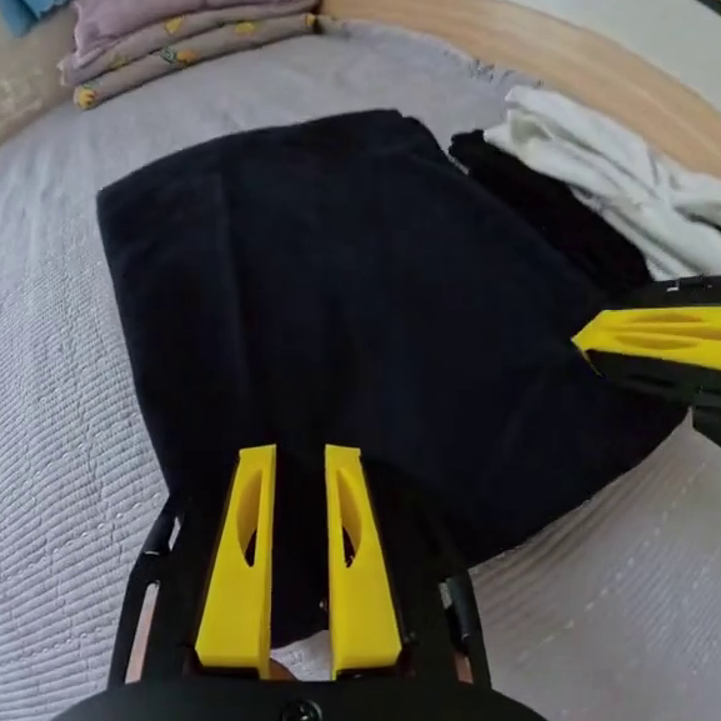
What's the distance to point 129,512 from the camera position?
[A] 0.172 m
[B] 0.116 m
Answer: [A]
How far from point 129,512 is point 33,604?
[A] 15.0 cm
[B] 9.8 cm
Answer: [B]
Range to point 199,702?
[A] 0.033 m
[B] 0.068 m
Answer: [A]
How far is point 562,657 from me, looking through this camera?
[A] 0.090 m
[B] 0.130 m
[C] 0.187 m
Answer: [B]
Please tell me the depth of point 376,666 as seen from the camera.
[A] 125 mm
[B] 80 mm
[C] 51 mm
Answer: [C]
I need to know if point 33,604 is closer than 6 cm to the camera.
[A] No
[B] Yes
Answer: [A]
